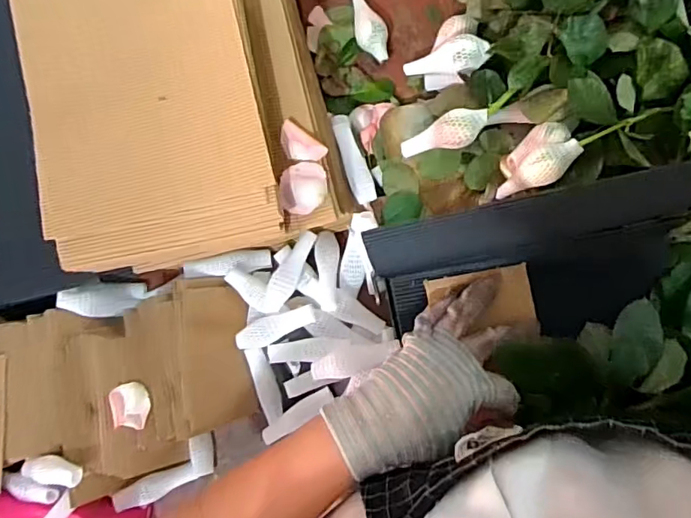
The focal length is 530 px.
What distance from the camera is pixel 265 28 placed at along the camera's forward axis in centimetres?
50.6

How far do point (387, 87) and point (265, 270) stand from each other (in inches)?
9.37

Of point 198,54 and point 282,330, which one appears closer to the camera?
point 198,54

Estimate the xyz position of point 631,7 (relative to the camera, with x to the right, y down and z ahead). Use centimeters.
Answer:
(24.7, -21.8, 45.4)

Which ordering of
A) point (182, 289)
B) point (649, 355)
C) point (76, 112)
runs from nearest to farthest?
point (649, 355) < point (76, 112) < point (182, 289)

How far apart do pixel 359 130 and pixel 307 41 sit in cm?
11.3

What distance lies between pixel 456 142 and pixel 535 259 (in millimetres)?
138

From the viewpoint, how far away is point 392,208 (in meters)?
0.54

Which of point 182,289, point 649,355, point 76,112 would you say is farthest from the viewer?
point 182,289

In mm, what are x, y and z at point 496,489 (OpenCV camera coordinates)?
(78, 120, 273)

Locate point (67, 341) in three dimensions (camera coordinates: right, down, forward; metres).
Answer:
(-0.289, 0.086, 0.551)

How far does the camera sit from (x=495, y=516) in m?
0.27

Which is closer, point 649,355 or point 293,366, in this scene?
point 649,355

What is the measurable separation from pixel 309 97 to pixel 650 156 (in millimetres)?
316

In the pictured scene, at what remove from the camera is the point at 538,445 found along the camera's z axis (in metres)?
0.29

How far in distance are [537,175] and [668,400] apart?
0.21 metres

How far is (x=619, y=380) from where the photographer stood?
370 millimetres

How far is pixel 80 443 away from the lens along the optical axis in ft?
1.79

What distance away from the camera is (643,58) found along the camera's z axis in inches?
17.83

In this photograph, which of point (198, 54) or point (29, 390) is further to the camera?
point (29, 390)

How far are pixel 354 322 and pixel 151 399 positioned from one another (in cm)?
21.8

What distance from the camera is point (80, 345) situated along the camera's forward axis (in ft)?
1.79

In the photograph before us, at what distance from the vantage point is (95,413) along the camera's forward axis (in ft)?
1.75
